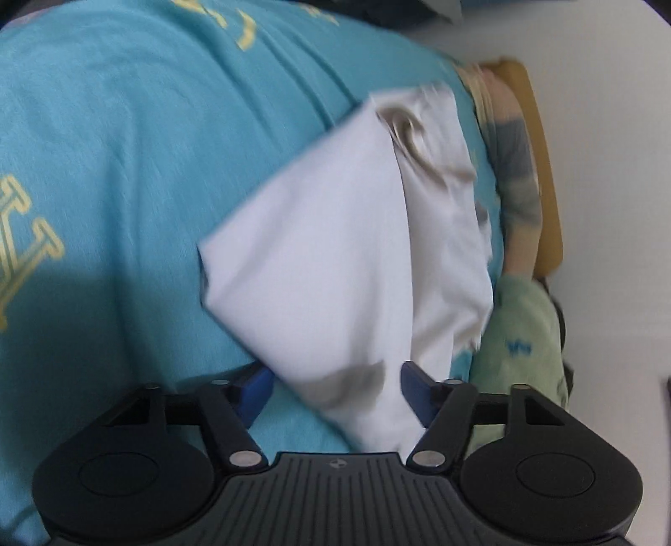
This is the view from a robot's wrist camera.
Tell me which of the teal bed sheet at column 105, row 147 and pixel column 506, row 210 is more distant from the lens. pixel column 506, row 210
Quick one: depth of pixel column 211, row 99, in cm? approx. 11.7 cm
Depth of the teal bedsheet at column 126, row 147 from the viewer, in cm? approx. 8.8 cm
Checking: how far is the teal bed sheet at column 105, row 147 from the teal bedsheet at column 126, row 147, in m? approx. 0.009 m
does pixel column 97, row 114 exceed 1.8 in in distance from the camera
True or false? true
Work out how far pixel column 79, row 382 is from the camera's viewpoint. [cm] approx. 7.9 cm
